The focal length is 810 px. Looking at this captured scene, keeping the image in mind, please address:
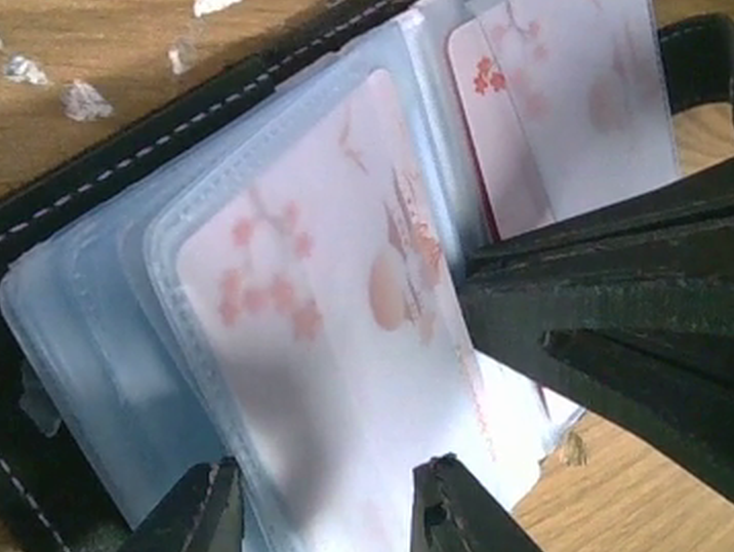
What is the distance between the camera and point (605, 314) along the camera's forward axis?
0.121 metres

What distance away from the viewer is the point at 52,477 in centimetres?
9.5

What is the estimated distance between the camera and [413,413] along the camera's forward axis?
0.415ft

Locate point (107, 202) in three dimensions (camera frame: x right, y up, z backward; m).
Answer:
(-0.030, 0.009, -0.093)

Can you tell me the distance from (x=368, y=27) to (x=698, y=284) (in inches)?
2.35

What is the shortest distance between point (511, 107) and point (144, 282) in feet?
0.260

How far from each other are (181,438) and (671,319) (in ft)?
0.223

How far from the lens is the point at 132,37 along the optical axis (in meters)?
0.097

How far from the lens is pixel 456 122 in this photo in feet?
0.439

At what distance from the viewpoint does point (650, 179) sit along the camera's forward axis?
17.4 cm

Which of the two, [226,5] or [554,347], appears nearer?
[226,5]

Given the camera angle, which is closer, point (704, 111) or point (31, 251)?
point (31, 251)

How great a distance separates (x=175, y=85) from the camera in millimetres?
103

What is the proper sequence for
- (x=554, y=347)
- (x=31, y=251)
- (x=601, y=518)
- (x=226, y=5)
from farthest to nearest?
(x=601, y=518) > (x=554, y=347) > (x=226, y=5) > (x=31, y=251)

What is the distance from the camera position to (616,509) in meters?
0.205

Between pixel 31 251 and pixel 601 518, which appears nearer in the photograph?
pixel 31 251

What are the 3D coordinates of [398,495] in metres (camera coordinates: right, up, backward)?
(0.005, -0.033, -0.123)

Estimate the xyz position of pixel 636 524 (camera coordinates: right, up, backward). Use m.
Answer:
(0.069, -0.063, -0.215)

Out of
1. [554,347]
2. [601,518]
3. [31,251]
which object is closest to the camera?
[31,251]

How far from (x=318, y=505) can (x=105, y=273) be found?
1.71 inches

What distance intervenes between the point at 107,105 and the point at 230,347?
0.033m

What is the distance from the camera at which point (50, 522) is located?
0.096m
